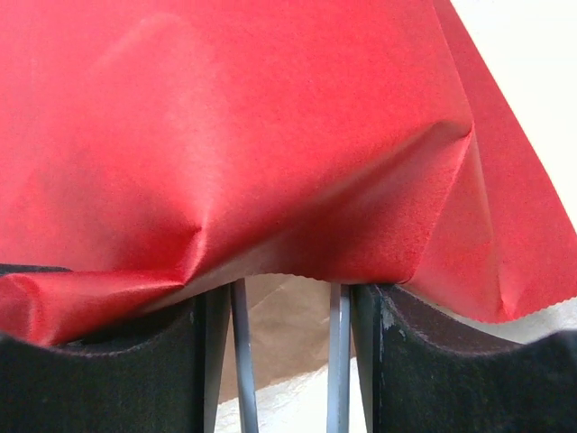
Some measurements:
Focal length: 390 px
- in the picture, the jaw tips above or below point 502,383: Above
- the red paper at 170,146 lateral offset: Left: 1 inch
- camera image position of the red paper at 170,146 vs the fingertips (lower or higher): Higher
